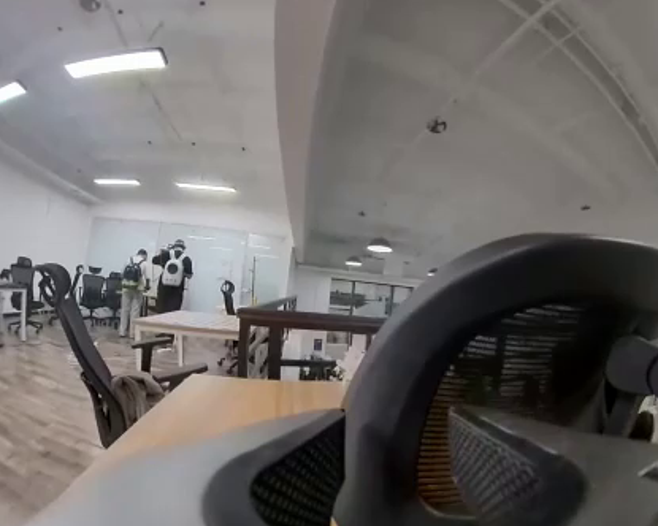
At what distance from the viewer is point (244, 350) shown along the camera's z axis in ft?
3.559

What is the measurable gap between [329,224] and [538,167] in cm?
502.1

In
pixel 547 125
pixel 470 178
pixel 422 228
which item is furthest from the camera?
pixel 422 228

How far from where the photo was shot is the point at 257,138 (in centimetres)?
394.4

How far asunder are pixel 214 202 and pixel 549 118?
5.817m

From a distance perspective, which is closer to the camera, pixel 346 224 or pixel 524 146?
pixel 524 146

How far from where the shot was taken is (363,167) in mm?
3898

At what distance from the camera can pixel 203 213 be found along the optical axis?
4996 millimetres

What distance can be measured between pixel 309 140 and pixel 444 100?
5.864ft

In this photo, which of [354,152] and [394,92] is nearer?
[394,92]

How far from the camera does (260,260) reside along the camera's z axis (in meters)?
5.099

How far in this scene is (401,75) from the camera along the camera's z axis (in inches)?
83.43

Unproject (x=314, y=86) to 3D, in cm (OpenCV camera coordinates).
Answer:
(-11.4, -96.1, 119.3)

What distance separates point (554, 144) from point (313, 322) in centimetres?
369.3

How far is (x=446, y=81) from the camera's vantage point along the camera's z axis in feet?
6.641

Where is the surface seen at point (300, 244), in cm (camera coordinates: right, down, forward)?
(-59.3, -38.1, 506.0)

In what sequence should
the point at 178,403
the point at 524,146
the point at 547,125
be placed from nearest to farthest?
the point at 178,403, the point at 547,125, the point at 524,146

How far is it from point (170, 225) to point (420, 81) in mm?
5191

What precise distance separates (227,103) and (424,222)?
15.054 ft

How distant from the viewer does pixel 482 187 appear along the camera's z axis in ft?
11.787

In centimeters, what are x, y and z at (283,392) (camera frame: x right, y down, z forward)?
(-17.6, 44.5, 77.4)

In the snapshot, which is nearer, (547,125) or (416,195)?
(547,125)

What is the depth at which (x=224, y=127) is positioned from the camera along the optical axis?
370.5 centimetres
